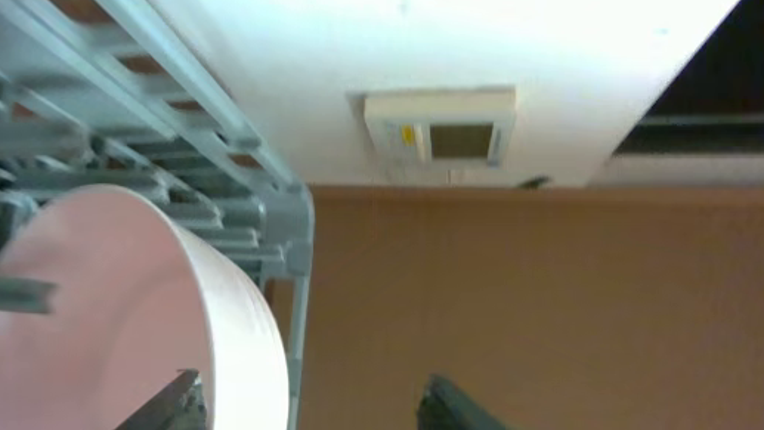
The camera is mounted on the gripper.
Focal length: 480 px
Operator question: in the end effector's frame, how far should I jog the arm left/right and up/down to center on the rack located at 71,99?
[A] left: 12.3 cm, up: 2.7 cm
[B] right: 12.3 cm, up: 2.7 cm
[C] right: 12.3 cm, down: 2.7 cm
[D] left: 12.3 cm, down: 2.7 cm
[A]
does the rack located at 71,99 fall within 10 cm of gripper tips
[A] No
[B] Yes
[A]
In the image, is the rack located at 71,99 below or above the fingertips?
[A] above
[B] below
[A]
